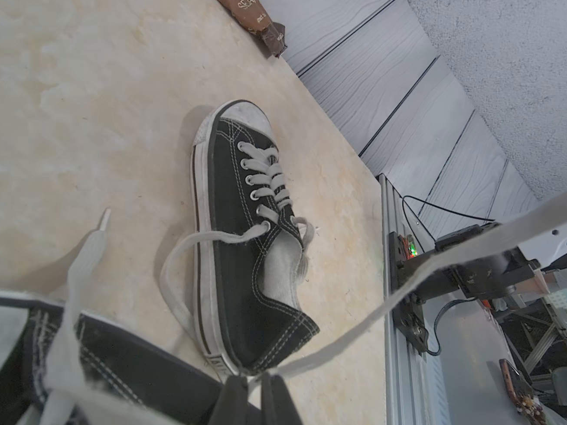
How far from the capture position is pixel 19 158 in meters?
0.147

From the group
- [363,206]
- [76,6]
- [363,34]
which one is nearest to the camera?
[76,6]

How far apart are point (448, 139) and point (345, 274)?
0.456 m

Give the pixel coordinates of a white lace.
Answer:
(360, 324)

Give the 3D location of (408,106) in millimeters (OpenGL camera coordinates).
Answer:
(255, 206, -652)

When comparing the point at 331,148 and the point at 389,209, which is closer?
the point at 331,148

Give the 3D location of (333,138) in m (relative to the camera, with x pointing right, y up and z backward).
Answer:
(0.092, 0.132, -0.579)

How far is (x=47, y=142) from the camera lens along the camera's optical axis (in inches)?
6.41

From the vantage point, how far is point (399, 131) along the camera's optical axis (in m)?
0.680

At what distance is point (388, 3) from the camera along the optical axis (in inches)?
22.57

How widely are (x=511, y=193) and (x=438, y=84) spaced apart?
0.926ft

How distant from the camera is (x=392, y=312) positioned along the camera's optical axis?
1.354 feet

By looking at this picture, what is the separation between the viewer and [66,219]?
0.152m

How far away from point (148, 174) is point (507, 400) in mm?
756

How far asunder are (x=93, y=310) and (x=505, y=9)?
72.4cm

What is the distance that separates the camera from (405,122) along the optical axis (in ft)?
2.195

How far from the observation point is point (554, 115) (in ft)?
2.021

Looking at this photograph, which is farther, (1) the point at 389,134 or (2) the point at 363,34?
(1) the point at 389,134
